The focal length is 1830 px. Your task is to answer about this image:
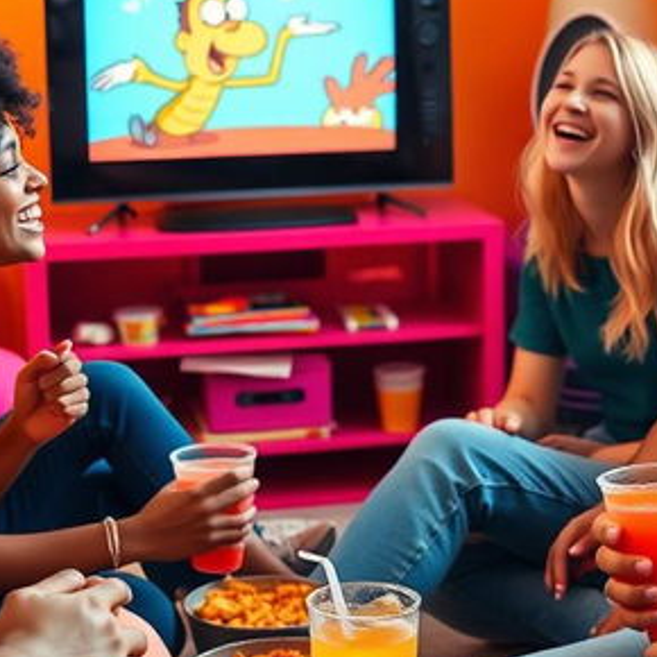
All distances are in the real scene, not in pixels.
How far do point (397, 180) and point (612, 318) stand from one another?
6.34 ft

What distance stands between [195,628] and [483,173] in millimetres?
2724

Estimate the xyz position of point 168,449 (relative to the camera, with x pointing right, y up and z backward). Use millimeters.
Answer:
(-232, -175, -2678)

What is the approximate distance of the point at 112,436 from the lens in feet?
8.88

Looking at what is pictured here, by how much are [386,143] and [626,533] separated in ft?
9.50

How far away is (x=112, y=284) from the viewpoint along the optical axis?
488 cm

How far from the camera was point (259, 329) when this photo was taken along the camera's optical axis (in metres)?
4.45

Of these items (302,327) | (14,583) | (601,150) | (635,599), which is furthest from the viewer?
(302,327)

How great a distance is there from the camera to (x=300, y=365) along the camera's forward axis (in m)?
4.49

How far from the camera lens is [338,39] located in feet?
15.1

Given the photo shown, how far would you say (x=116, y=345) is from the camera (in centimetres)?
441

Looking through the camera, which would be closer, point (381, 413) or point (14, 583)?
point (14, 583)

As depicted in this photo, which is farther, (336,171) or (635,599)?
(336,171)

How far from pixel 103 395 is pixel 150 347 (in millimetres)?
1701

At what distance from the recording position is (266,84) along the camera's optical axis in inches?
180

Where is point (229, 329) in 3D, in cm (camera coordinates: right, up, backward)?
(-24, 0, -444)

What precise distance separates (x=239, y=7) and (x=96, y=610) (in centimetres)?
318

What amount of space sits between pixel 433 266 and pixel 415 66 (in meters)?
0.62

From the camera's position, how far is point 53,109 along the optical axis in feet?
14.6

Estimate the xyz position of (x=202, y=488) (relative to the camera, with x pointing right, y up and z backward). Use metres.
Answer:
(-0.16, -0.20, -2.29)

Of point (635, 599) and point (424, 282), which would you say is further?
point (424, 282)

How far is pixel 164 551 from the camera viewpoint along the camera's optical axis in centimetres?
231

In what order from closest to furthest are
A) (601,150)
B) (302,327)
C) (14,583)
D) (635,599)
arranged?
(635,599) < (14,583) < (601,150) < (302,327)
